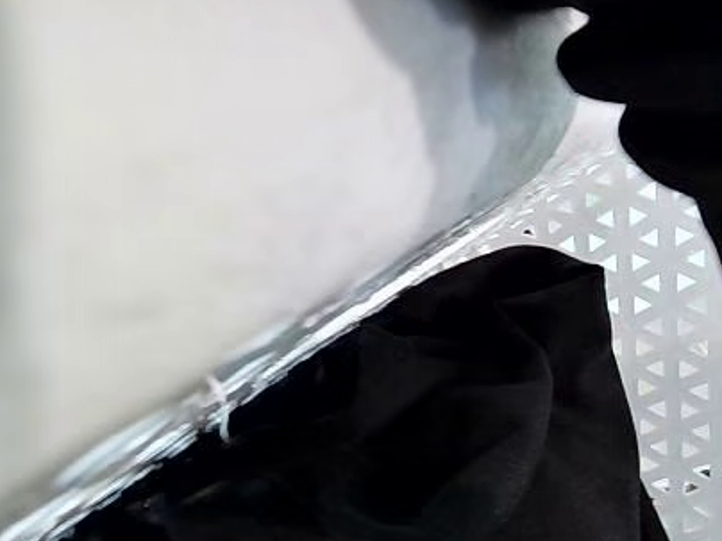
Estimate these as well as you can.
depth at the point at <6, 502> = 65 mm
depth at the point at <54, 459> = 65 mm
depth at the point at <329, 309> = 86 mm
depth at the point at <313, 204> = 67 mm
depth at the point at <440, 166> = 78 mm
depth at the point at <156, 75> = 51 mm
